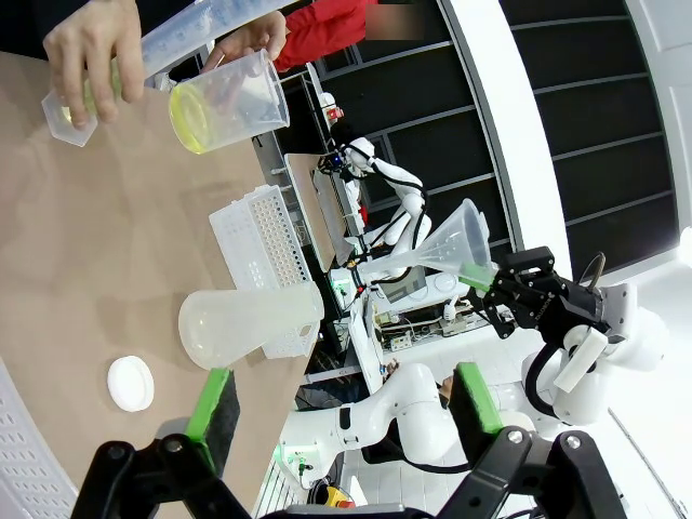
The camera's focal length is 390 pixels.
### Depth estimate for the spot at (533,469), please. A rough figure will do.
About 0.1 m from the camera.

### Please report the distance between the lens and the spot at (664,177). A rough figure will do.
The depth is 3.5 m.

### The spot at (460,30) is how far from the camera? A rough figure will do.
About 3.5 m.

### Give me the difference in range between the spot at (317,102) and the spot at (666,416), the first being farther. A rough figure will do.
1.7 m farther.

